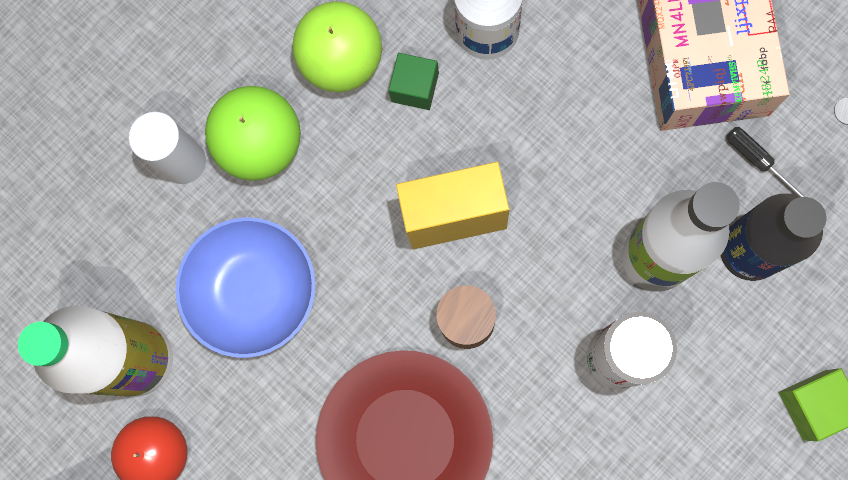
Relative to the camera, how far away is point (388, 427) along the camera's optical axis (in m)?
0.893

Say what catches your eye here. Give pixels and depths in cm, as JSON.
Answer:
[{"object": "plate", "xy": [404, 422], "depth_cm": 89.3}, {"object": "can", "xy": [632, 351], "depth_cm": 76.4}]

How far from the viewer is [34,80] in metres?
0.965

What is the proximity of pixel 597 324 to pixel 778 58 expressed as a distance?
0.878 feet

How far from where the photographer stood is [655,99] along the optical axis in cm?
92.8

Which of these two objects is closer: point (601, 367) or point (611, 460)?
point (601, 367)

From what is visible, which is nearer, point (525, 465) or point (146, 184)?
point (525, 465)

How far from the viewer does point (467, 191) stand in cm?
83.6

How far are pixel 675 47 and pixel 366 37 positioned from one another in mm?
259

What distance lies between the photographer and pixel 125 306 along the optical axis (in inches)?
36.45

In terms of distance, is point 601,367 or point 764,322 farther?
point 764,322

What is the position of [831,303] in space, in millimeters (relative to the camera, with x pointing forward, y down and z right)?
(895, 54, 348)

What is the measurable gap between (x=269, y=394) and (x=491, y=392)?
0.629 ft

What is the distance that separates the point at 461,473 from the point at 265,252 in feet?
0.837

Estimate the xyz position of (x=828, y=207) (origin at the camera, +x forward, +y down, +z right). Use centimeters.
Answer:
(90.8, -2.8, 35.1)

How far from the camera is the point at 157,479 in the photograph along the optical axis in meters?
0.852

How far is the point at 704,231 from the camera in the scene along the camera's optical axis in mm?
700

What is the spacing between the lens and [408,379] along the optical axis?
89.4 cm
